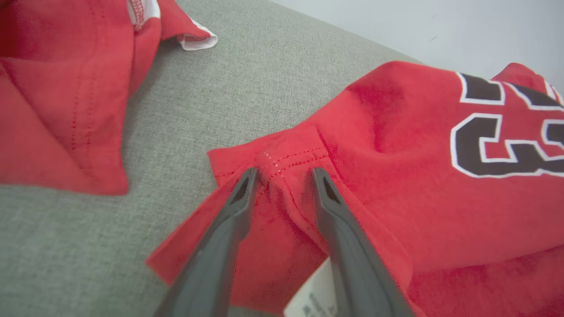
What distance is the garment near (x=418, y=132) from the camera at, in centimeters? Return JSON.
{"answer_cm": 11.7}
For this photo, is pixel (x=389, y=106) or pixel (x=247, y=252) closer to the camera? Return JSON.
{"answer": "pixel (x=247, y=252)"}
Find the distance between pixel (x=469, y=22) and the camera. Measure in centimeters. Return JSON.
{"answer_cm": 39.4}
